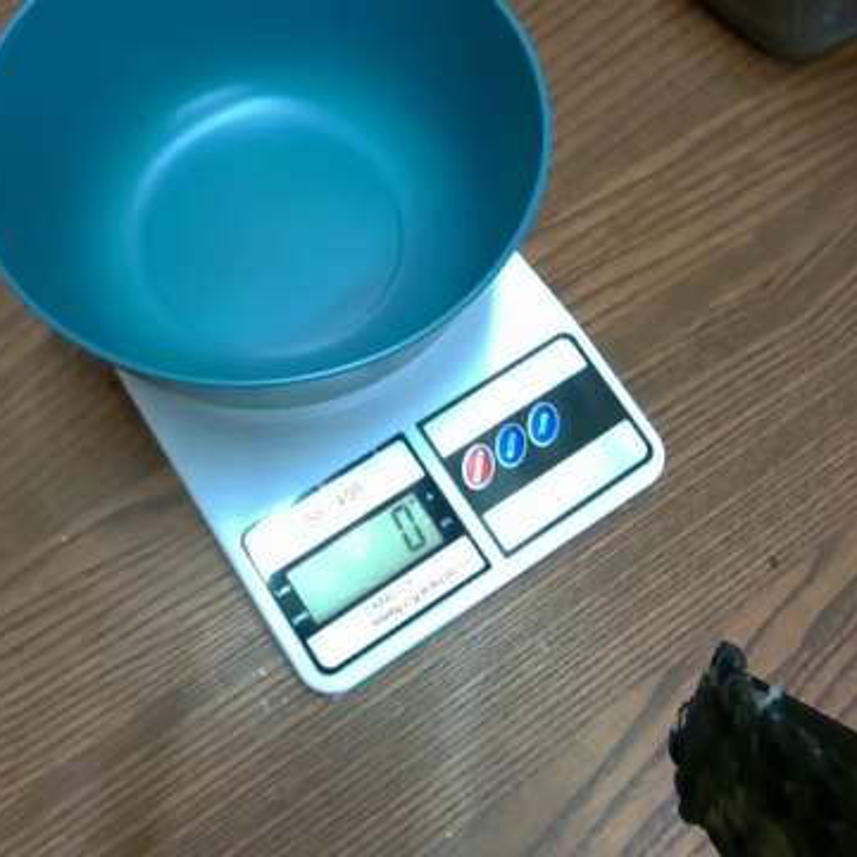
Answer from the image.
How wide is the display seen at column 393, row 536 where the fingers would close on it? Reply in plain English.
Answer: Looks like 2.1 centimeters.
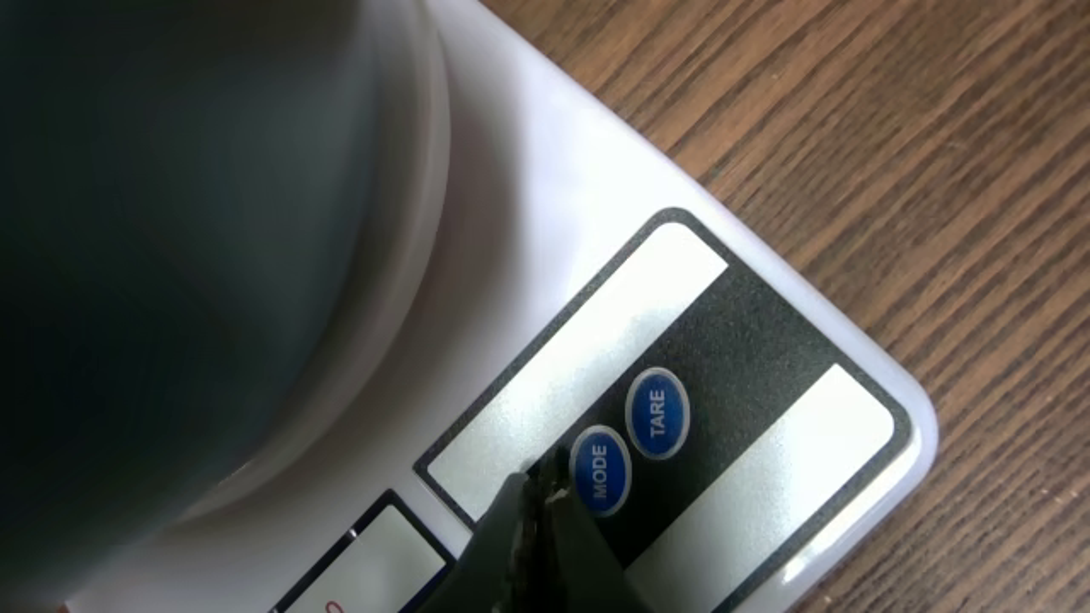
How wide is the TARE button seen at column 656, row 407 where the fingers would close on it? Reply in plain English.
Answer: Looks like 1.1 centimeters.
